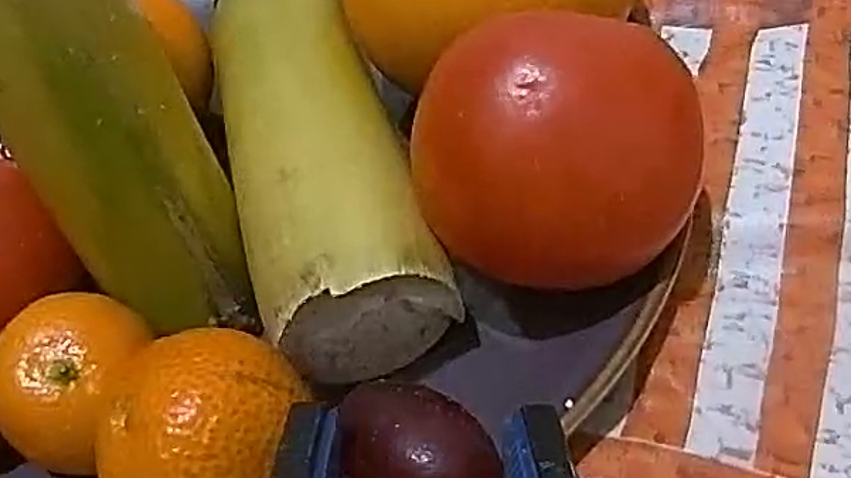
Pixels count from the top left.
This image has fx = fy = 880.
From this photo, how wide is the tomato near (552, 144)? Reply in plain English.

Something like 0.049 meters.

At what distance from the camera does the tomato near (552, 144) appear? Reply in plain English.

The camera is 0.133 meters from the tomato near (552, 144).

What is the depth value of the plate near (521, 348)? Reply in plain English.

0.154 meters, roughly.

